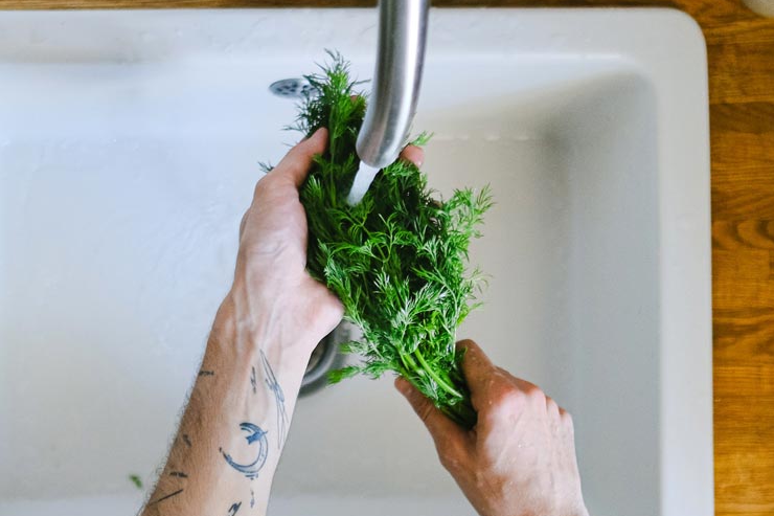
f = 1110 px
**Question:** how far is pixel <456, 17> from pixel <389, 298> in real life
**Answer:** approximately 9.7 inches

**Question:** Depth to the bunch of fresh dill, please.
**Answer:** approximately 30.2 inches

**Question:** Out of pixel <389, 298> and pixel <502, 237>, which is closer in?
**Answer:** pixel <389, 298>

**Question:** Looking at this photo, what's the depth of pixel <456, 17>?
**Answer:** approximately 33.8 inches

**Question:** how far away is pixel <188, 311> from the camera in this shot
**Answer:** approximately 38.5 inches

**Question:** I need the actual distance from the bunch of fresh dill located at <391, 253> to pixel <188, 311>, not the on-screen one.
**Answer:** approximately 10.6 inches

